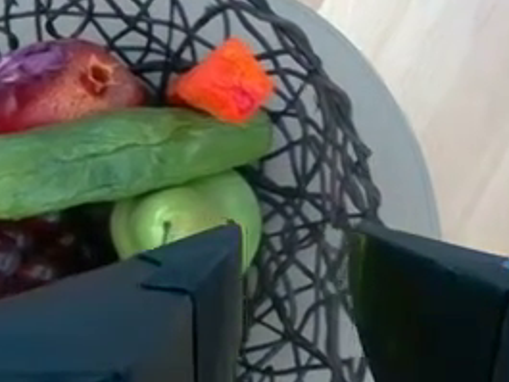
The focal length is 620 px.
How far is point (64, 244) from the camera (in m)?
0.30
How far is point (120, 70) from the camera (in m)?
0.31
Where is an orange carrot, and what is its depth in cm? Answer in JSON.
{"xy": [225, 83], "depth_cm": 26.2}
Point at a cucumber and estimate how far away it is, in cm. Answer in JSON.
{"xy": [98, 160], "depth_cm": 26.8}
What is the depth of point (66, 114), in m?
0.30
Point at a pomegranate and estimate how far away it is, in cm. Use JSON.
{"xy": [62, 85], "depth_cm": 29.9}
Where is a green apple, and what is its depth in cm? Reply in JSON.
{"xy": [187, 212], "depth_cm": 28.3}
